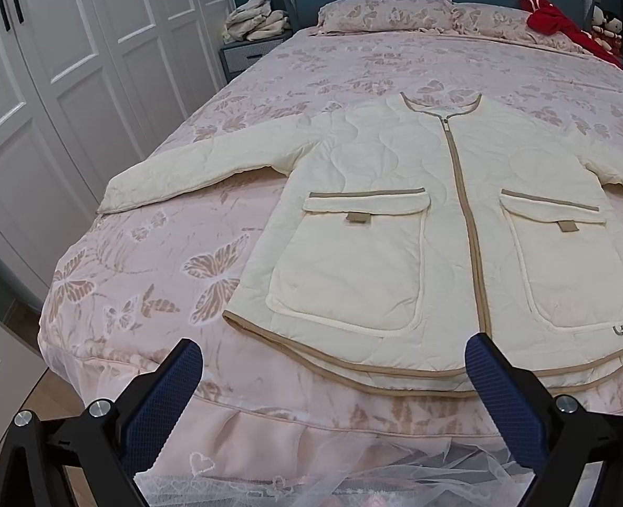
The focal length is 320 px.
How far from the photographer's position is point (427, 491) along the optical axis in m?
0.213

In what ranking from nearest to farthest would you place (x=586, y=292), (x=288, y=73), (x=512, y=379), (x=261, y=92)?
(x=512, y=379) → (x=586, y=292) → (x=261, y=92) → (x=288, y=73)

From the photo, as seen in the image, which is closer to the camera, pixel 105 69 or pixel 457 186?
pixel 457 186

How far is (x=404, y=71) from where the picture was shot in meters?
0.825

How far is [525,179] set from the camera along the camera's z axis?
0.398m

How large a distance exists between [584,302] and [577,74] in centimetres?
117.8

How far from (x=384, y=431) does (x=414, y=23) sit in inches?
63.78

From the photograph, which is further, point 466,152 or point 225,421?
point 466,152

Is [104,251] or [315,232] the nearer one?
[315,232]

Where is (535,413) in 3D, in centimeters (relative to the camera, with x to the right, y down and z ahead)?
(5.4, 4.0, 5.9)

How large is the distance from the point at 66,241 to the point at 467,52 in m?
1.674

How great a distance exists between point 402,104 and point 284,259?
451mm

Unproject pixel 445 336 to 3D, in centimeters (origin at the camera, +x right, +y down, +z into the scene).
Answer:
(12.1, 7.7, 27.3)

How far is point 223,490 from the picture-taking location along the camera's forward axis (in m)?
0.209

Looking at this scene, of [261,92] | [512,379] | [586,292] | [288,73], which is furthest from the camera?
[288,73]

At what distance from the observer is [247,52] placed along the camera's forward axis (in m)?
1.718

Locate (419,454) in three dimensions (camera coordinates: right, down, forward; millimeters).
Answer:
(94, 181, 237)

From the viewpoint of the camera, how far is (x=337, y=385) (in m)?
0.291

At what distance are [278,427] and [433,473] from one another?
147mm

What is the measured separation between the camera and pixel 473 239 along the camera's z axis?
13.46 inches

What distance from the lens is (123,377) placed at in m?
0.312

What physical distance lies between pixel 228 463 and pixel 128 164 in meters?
1.400

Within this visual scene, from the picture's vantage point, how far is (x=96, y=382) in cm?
32.7
